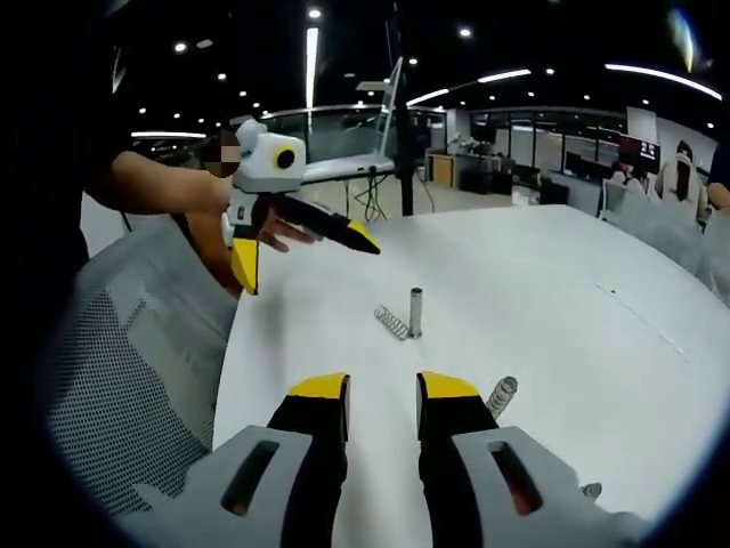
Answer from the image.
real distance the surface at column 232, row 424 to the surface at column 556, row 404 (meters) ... 0.290
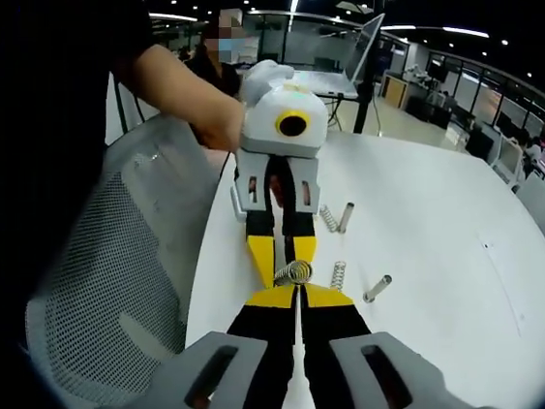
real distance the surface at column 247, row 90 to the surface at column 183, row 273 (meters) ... 0.254
